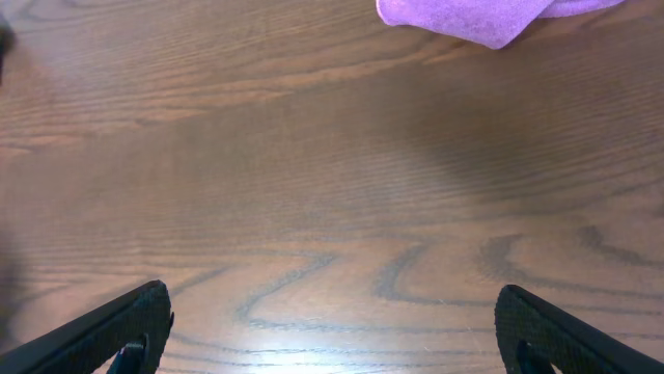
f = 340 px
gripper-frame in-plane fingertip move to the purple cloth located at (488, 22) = 13.6 centimeters right and 8.0 centimeters up
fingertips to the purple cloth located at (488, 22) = 29.5 centimeters
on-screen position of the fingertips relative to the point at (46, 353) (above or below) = above
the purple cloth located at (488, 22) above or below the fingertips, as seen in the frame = above
